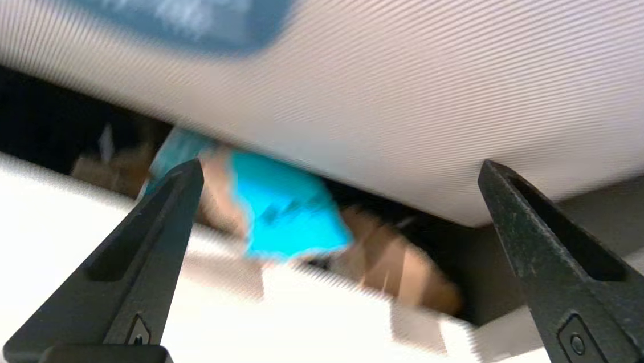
- What's the distance to pixel (602, 307) from the camera position (cm)?
- 7.3cm.
- What distance separates pixel (602, 307) from pixel (126, 319) (cm)?
- 9.3cm.
- If I drew a straight line from pixel (78, 346) to pixel (140, 357), how long would it be (cm)?
- 1.1cm.
